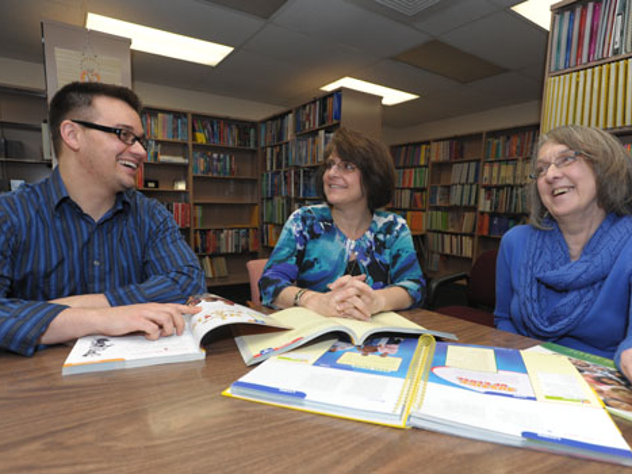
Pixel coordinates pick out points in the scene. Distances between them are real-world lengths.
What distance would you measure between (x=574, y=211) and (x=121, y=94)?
1637 millimetres

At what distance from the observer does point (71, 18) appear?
337cm

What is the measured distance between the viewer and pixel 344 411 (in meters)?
0.53

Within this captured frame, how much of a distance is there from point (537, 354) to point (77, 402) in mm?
869

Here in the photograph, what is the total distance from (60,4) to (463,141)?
5.28m

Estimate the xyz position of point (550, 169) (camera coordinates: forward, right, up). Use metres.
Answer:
(1.16, 0.79, 0.23)

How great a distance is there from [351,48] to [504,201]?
2946 mm

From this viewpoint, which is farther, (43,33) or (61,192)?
(43,33)

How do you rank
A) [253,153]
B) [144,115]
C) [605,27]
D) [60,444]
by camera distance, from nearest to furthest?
[60,444] < [605,27] < [144,115] < [253,153]

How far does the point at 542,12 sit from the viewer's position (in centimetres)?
307

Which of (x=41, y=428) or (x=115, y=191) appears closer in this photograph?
(x=41, y=428)

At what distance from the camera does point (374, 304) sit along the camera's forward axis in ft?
3.40

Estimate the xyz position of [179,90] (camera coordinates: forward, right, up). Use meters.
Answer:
(5.30, -2.03, 2.19)

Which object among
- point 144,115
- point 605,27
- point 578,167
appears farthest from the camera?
point 144,115

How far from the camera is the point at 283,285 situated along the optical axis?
1282mm

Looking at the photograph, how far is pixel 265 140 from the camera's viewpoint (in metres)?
5.14

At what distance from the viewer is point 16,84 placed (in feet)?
13.8

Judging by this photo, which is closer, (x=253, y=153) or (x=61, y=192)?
(x=61, y=192)

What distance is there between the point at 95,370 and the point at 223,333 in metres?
0.28

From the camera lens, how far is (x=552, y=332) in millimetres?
1082

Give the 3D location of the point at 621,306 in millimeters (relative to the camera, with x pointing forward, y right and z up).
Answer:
(985, 880, -200)

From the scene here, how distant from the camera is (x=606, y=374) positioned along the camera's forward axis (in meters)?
0.66

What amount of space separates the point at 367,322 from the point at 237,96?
5.52 meters
